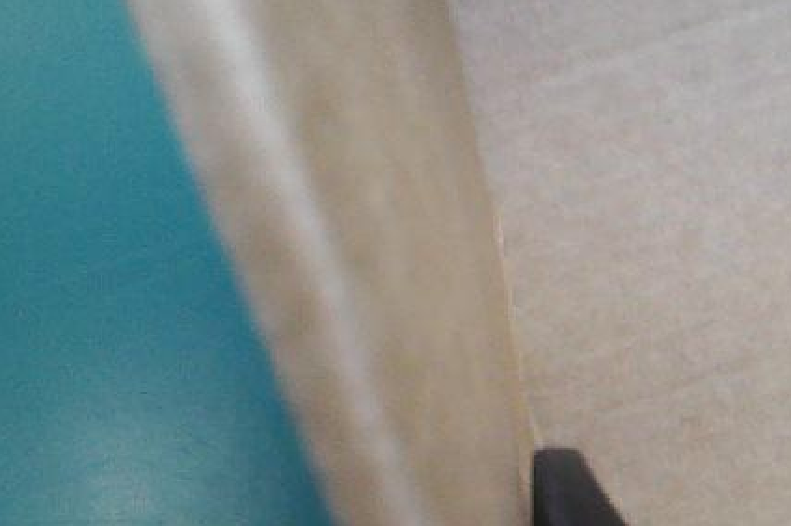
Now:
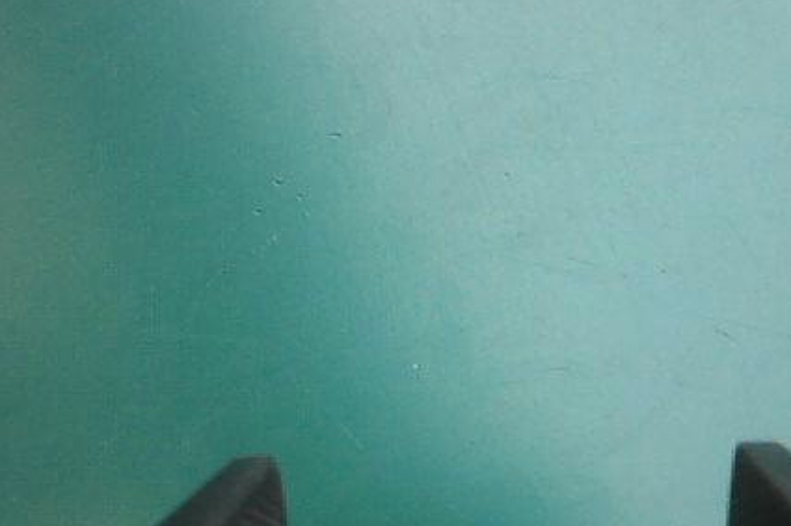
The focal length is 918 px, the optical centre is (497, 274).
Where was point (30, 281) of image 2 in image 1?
out of view
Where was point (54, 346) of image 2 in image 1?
out of view
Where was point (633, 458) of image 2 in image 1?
out of view
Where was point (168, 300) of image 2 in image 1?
out of view
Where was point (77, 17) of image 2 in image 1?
out of view
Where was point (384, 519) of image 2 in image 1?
out of view
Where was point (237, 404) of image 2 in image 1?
out of view
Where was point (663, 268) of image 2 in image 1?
out of view
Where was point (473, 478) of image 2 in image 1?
out of view
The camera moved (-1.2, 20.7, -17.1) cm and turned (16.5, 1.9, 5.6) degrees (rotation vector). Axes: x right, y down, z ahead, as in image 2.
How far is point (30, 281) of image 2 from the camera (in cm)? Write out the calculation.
Same point in image 1: out of view, so can't triangulate
Depth ~ 35.3 cm
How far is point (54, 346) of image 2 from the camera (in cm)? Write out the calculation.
Same point in image 1: out of view, so can't triangulate
Depth ~ 34.7 cm
